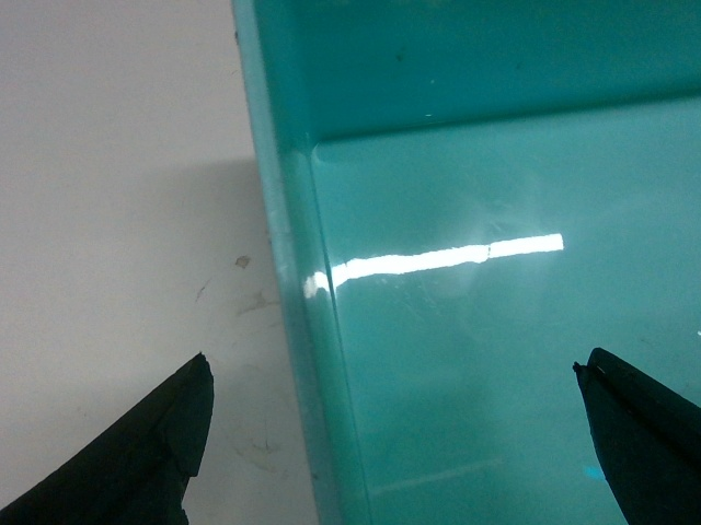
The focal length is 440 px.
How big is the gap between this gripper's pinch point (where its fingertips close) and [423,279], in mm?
79

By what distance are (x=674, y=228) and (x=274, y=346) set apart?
178 mm

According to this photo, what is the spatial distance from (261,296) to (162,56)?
12.3 cm

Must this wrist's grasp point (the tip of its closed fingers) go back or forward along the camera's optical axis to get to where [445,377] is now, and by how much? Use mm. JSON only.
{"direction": "forward", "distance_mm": 70}

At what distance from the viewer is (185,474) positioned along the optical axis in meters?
0.09

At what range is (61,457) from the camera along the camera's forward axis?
152 mm

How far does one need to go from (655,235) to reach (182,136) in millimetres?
208

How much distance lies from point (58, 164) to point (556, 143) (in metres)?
0.21

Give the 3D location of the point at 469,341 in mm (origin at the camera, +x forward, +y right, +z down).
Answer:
(174, 43, 27)

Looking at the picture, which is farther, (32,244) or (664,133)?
(664,133)

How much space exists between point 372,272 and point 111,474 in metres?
0.12

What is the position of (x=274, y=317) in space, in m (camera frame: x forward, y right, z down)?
(0.166, -0.032, 0.017)

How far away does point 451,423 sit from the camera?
0.548ft

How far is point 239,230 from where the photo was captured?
0.18 m

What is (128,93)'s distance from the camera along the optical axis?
0.631 ft

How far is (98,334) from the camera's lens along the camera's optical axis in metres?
0.16

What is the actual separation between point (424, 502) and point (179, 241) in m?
0.14

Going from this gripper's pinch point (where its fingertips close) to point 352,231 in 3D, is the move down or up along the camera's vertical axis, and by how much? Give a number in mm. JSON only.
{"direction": "up", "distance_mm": 39}

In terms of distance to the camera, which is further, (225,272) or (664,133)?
(664,133)

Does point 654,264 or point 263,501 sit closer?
point 263,501

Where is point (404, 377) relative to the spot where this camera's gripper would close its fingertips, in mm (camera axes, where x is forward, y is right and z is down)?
(68, 8, 17)

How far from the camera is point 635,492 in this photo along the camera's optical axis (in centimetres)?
8.4

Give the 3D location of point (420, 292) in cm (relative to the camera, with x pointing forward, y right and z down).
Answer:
(17.4, 2.3, 0.7)

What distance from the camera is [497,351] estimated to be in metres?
0.17

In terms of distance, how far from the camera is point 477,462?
6.53 inches
